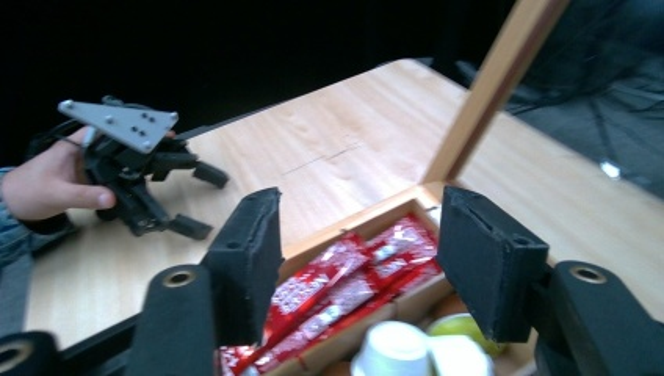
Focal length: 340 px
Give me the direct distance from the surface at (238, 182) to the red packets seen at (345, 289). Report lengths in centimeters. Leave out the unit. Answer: 24.3
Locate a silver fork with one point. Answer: not found
